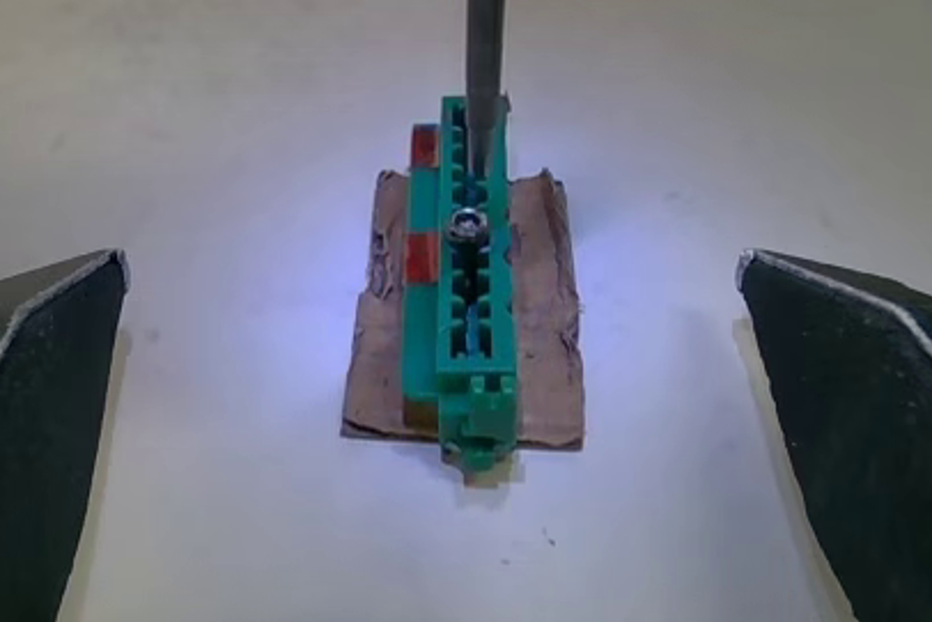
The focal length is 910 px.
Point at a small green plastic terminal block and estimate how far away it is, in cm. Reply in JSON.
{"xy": [460, 347], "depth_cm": 9.9}
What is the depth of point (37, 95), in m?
0.15
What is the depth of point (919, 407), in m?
0.07
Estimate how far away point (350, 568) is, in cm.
9.5
